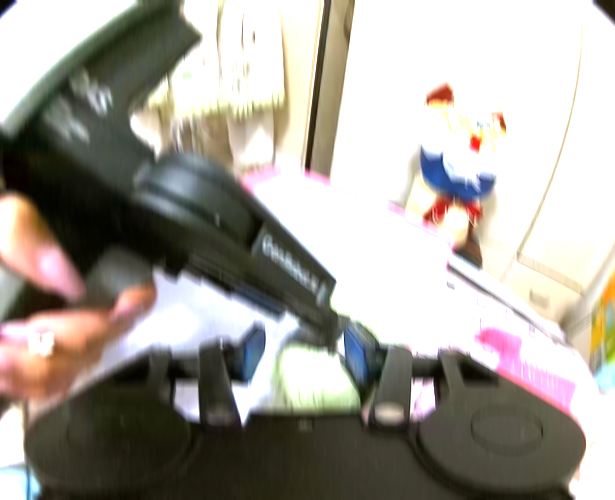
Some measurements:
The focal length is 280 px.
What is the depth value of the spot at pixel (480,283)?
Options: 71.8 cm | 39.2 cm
39.2 cm
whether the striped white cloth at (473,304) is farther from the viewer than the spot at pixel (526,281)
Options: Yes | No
No
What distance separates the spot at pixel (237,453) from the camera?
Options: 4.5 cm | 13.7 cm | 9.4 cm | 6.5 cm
4.5 cm
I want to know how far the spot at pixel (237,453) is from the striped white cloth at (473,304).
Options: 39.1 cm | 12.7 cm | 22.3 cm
39.1 cm
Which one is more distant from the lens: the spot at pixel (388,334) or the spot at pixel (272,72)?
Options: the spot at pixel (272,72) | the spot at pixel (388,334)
the spot at pixel (272,72)
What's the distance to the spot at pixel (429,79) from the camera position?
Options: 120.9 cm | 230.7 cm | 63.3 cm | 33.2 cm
63.3 cm
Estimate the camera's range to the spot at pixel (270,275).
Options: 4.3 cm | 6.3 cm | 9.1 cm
9.1 cm
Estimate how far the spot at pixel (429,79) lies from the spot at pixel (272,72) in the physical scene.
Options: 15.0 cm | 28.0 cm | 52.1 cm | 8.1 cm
52.1 cm
